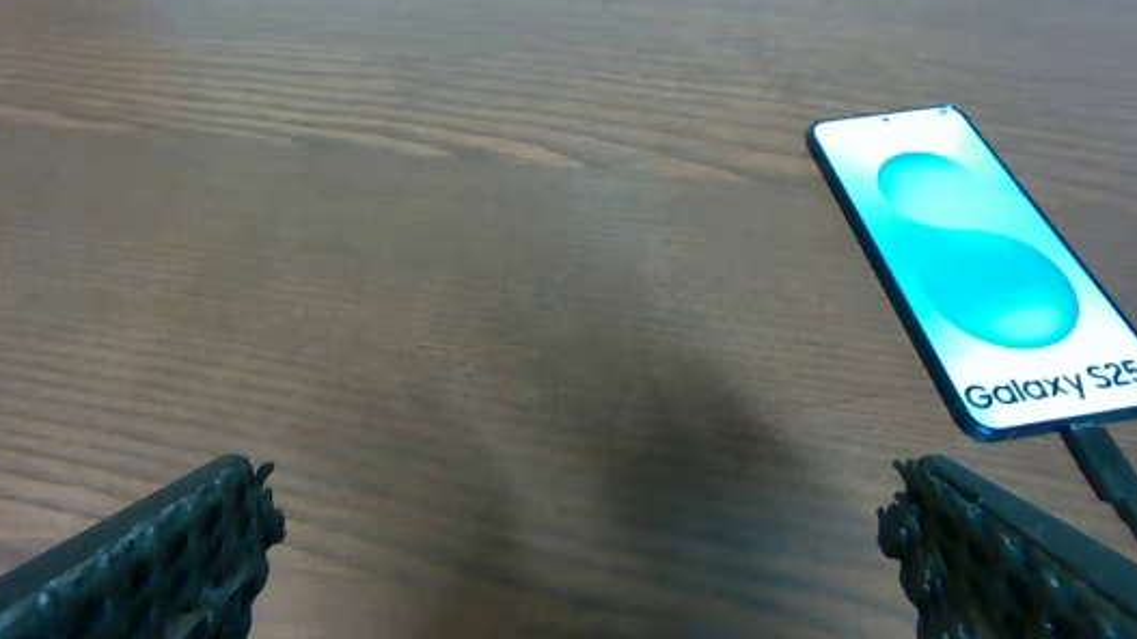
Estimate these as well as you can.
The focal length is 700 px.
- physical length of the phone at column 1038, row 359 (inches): 6.1
